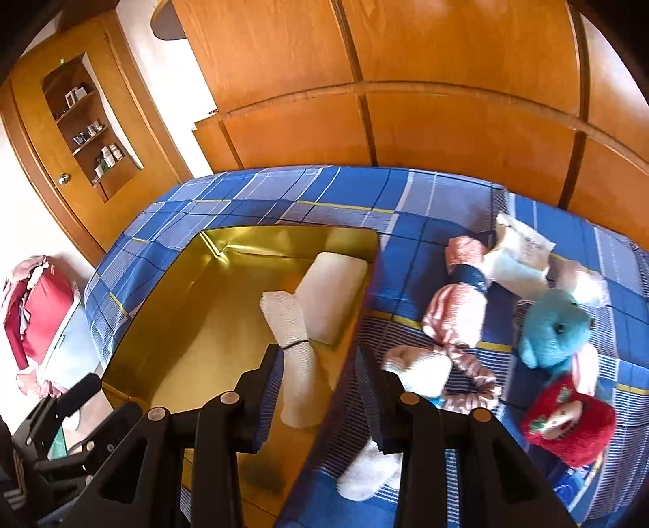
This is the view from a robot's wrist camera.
### what is distance of point (506, 305) to the camera
A) 2 inches B) 15 inches C) 4 inches D) 8 inches
D)

### What depth does the camera see point (471, 183) at?
A) 12 inches B) 7 inches
A)

### How far back from the lens is point (391, 261)?
A) 65 inches B) 11 inches C) 35 inches D) 19 inches
B)

### What's the camera's distance to point (412, 319)?
A) 18 inches B) 4 inches C) 9 inches
C)

### what is distance of point (525, 314) to the camera
A) 6 inches B) 23 inches C) 12 inches D) 3 inches
A)

### closer one? point (306, 235) / point (246, 257)
A) point (246, 257) B) point (306, 235)
B)

